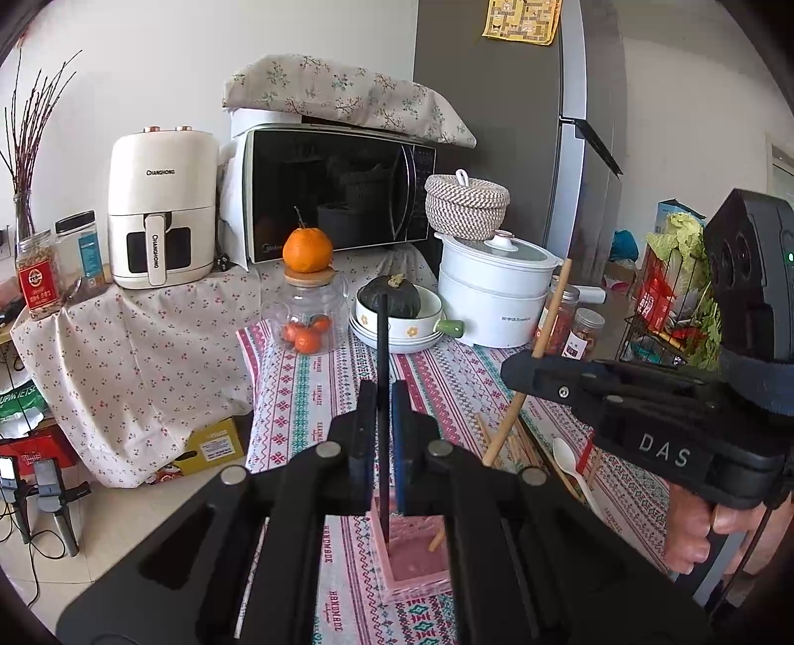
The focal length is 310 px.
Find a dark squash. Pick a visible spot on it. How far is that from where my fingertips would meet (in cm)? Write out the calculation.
Where the fingertips would meet: at (383, 392), depth ≈ 13.1 cm
Dark squash: at (403, 296), depth ≈ 48.7 cm
Forward = object depth − fingertip depth = 48.7 − 13.1 = 35.6 cm
Right of the fingertips ≈ 3.2 cm
Down from the fingertips ≈ -6.1 cm
Distance = √(forward² + right² + down²) = √(35.6² + 3.2² + (-6.1)²) = 36.3 cm
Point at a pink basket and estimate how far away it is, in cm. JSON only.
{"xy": [412, 572], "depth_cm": 19.0}
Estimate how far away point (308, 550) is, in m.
0.045
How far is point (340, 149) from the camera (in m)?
0.513
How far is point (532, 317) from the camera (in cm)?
50.1
